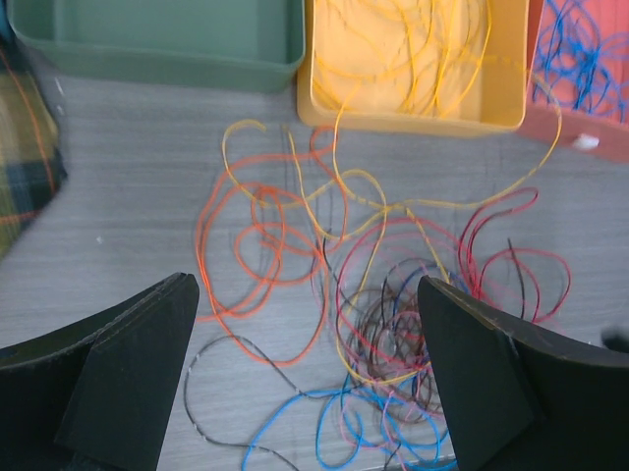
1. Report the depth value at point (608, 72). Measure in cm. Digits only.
40.4
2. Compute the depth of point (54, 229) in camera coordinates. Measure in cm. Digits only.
28.8
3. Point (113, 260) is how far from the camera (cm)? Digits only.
29.8
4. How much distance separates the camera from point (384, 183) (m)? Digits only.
0.351
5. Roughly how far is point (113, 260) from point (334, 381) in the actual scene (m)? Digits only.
0.211
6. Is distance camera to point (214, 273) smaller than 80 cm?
yep
